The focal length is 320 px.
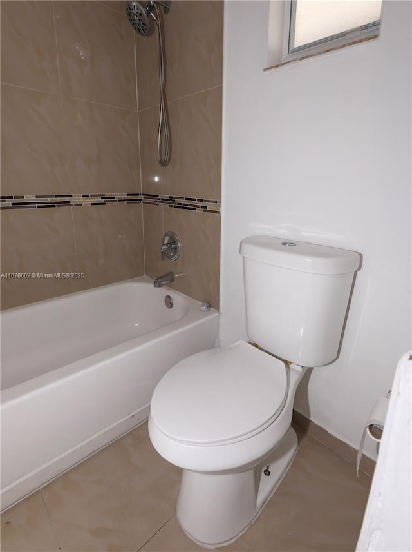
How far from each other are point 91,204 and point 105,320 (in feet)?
2.24

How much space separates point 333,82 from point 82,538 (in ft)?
5.45

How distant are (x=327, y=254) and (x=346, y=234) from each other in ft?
0.41

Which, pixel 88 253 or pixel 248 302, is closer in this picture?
pixel 248 302

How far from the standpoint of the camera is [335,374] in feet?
4.04

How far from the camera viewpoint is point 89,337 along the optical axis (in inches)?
72.6

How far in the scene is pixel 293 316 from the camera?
1.08m

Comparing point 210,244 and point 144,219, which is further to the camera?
point 144,219

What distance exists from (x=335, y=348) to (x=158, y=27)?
1.63 m

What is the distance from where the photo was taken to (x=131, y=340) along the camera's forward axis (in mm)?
1312

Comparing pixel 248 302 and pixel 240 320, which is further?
pixel 240 320

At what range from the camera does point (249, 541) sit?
1004 mm

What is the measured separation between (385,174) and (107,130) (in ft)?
4.65

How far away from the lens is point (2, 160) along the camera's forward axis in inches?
56.1

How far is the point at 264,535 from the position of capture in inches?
40.1

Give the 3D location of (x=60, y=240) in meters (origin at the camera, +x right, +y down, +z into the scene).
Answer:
(-0.77, -0.19, 1.68)

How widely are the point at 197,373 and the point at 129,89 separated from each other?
62.5 inches

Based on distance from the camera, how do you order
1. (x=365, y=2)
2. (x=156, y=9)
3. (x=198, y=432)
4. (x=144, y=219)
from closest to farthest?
(x=198, y=432) → (x=365, y=2) → (x=156, y=9) → (x=144, y=219)

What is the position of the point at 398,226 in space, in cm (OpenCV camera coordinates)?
(58, -15, 95)

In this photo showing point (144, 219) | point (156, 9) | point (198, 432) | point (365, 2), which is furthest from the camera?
point (144, 219)

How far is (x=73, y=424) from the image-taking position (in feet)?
3.83

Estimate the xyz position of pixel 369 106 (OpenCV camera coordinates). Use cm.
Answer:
(49, -51, 95)

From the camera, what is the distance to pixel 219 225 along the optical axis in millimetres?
1505
